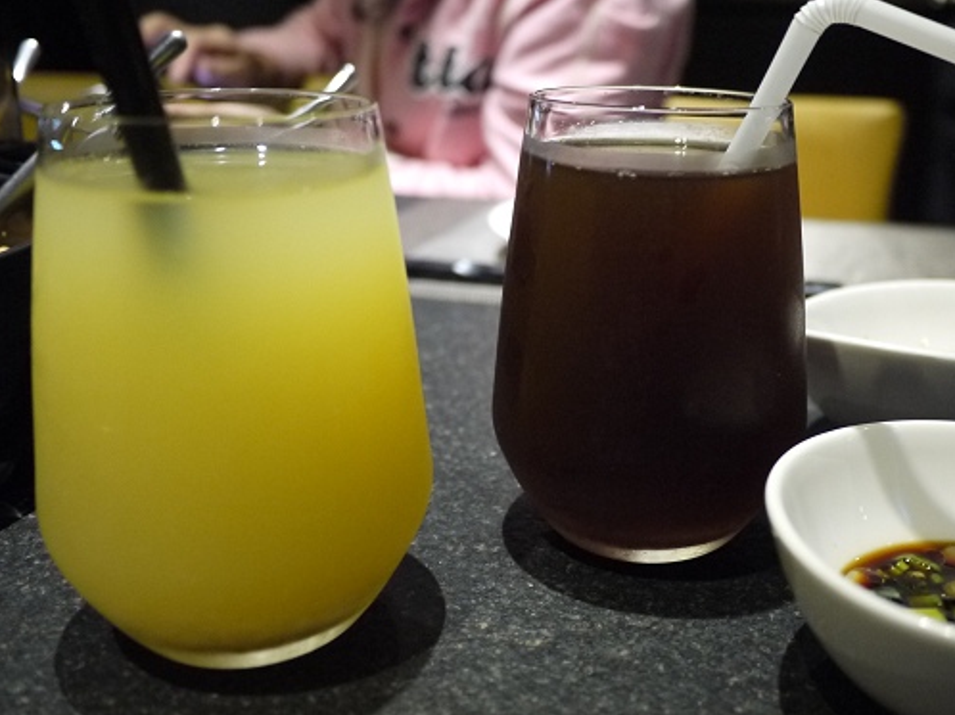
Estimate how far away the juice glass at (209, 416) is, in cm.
21.1
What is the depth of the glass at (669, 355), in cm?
25.3
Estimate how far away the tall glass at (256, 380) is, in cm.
21.1
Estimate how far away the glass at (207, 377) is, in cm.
21.1
